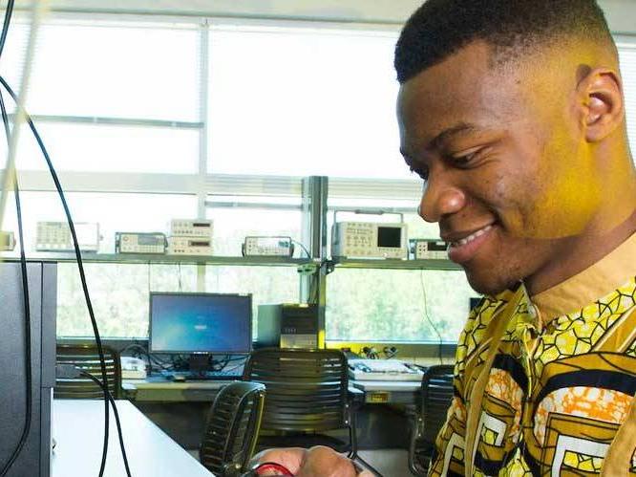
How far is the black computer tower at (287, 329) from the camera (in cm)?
436.3
